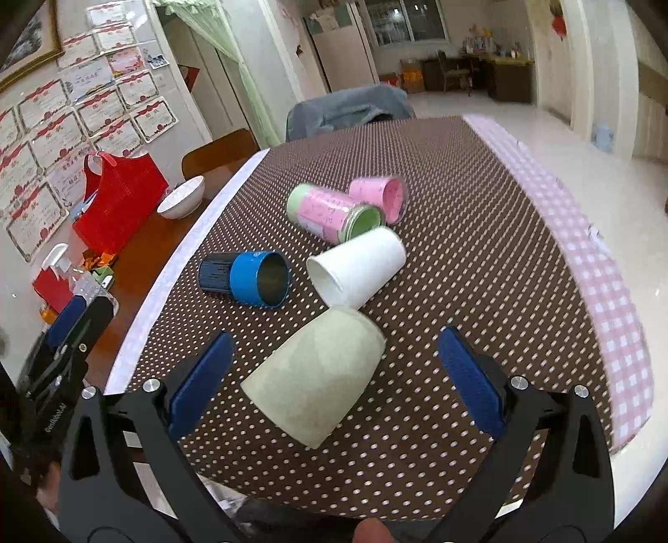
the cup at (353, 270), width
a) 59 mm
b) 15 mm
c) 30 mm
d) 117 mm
a) 59 mm

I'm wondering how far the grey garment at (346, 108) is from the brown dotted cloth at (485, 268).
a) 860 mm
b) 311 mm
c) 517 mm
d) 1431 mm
a) 860 mm

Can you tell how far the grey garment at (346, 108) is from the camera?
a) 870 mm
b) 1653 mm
a) 870 mm

